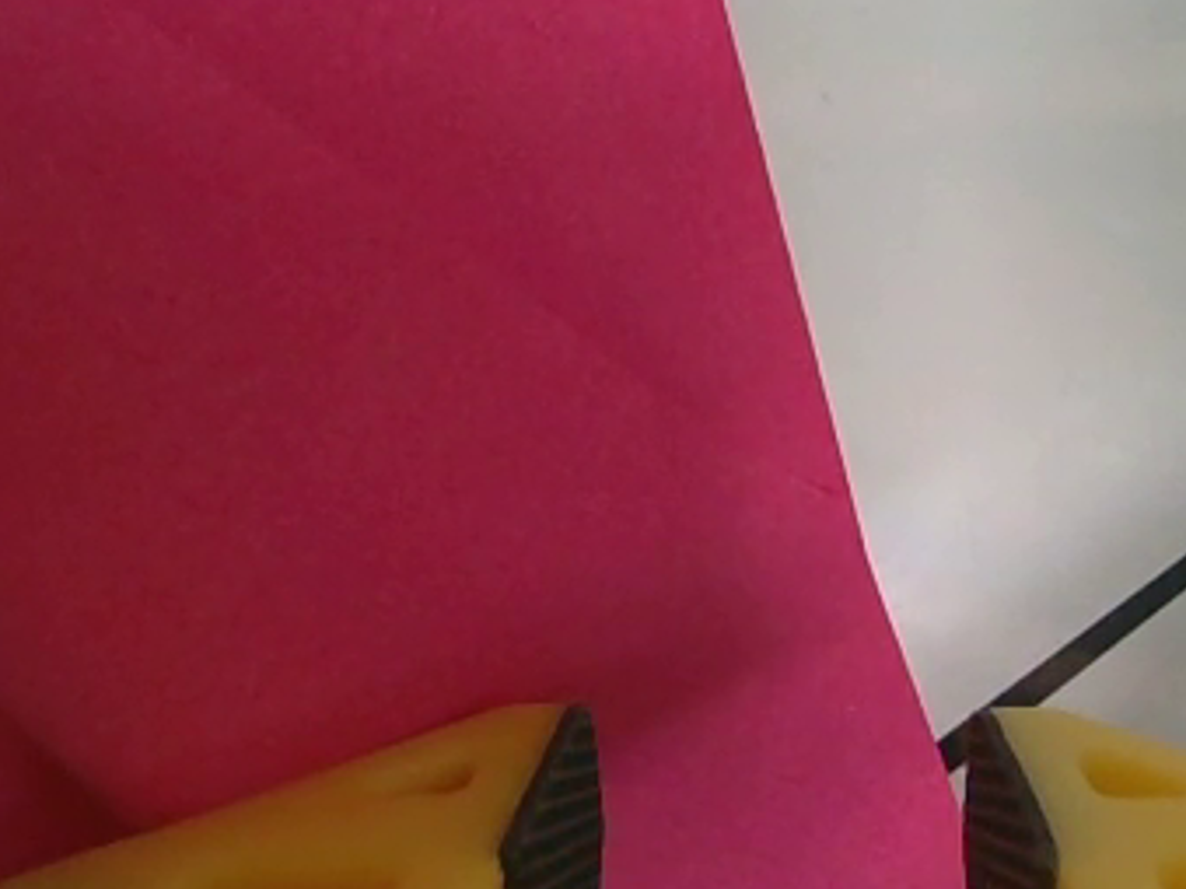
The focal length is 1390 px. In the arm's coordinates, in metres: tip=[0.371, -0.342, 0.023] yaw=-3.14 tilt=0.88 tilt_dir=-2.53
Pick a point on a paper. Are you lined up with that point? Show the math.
Paper: at (232, 285)
Going straight down, the gripper lands at: (681, 734)
Error right in the picture ≈ -0.033 m
Error up in the picture ≈ 0.034 m
Picture right, in the arm's axes = (cos(yaw), sin(yaw)) = (cos(-3.14), sin(-3.14)) = (-1.000, -0.002)
Picture up, in the arm's axes = (-sin(yaw), cos(yaw)) = (0.002, -1.000)
Move = error right * picture right + error up * picture up = -0.033 * (-1.000, -0.002) + 0.034 * (0.002, -1.000) = (0.033, -0.034) m
Target = tip + move = (0.371, -0.342) + (0.033, -0.034) = (0.404, -0.376) m
Distance to move = sqrt(0.033^2 + (-0.034)^2) = 0.047 m
Lined up (within 0.02 m)? 0.047 >= 0.02, so no
